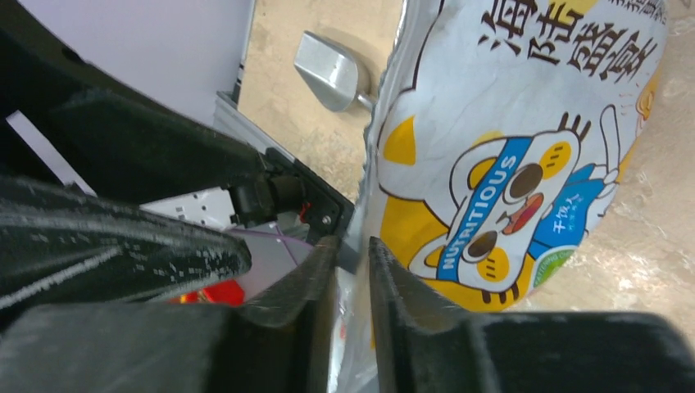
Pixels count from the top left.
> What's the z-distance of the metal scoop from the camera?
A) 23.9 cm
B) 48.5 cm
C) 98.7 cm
B)
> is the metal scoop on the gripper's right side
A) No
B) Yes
A)
